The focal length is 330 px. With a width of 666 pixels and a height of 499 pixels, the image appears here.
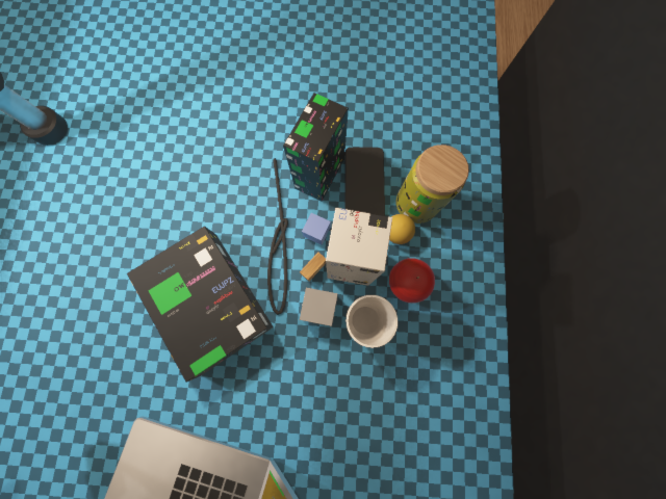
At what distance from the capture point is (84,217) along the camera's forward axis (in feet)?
2.02

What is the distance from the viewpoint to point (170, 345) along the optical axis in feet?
1.68

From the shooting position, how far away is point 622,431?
49.0 cm

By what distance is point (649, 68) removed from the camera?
1.598 feet

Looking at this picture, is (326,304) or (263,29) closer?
(326,304)

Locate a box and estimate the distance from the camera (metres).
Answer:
(199, 303), 0.525 metres

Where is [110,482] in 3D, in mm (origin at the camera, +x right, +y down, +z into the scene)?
(-349, 367, 515)

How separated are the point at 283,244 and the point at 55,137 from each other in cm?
49.1

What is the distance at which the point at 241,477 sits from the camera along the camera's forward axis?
20.36 inches

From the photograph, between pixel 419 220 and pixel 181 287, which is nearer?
pixel 181 287

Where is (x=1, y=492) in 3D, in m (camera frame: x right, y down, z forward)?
(-0.528, 0.387, 0.522)

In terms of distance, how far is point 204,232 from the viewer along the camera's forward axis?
1.799 feet

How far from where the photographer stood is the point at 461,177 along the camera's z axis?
471 mm

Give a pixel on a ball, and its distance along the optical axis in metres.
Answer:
[402,229], 0.558 metres

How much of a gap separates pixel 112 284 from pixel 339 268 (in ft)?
1.41

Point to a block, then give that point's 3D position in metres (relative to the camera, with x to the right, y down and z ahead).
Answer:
(318,307), at (-0.023, 0.094, 0.531)

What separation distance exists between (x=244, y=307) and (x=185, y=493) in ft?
0.99

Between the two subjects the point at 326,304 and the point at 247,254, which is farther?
the point at 247,254

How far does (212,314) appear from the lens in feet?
1.71

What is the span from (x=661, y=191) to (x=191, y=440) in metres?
0.79
